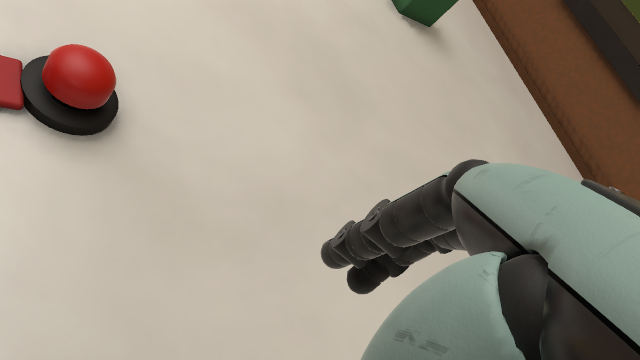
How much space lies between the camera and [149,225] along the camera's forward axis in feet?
1.325

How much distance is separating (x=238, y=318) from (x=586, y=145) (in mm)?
1308

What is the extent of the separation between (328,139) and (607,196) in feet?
1.862

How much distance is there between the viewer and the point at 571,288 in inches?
2.59

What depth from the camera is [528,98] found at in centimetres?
145.6

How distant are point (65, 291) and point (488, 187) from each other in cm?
32.0

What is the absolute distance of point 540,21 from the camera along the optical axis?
5.086ft

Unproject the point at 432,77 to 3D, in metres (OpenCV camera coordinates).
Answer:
(0.231, -0.210, 1.024)

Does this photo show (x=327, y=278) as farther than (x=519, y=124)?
No

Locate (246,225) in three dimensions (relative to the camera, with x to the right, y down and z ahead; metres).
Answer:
(-0.069, 0.043, 0.472)

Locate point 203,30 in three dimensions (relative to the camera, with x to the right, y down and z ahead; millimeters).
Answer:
(-139, -179, 596)

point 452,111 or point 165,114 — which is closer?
point 165,114

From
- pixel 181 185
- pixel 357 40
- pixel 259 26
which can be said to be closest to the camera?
pixel 181 185

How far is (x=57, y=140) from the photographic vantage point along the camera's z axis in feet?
1.284

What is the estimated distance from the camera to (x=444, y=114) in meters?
0.956

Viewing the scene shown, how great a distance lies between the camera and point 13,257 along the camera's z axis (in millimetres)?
325

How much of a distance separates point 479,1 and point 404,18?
747 millimetres

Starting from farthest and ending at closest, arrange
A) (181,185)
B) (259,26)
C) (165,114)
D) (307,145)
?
(259,26) → (307,145) → (165,114) → (181,185)

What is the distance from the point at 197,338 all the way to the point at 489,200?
0.330 m

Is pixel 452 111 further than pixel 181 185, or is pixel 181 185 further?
pixel 452 111

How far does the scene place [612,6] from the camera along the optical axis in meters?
1.390

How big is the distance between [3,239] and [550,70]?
60.42 inches

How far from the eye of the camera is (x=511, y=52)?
5.278 ft
